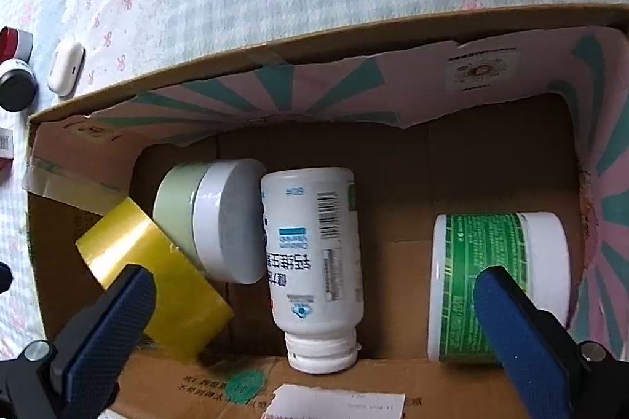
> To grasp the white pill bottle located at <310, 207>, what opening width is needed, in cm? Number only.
5
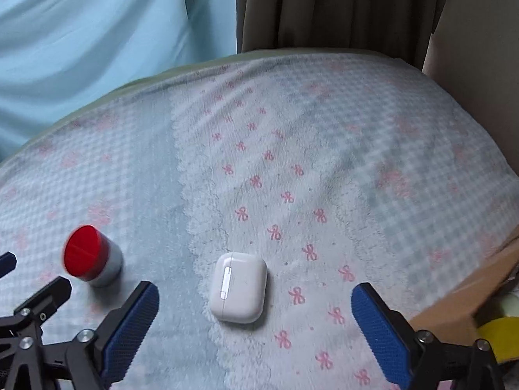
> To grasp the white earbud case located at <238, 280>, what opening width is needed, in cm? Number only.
4
